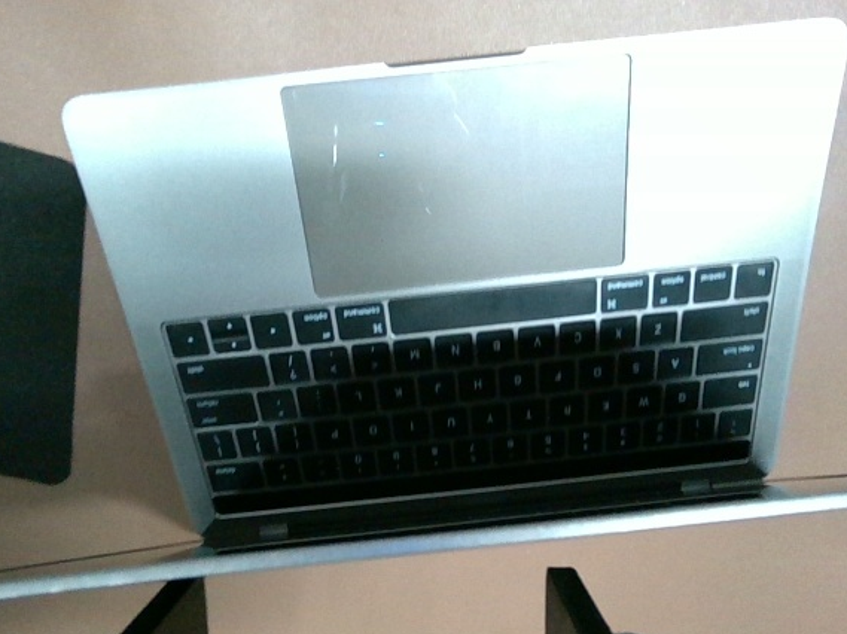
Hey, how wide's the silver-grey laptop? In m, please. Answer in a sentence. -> The breadth of the silver-grey laptop is about 0.210 meters.
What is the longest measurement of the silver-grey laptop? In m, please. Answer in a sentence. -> Judging from the image, the silver-grey laptop is about 0.300 meters long.
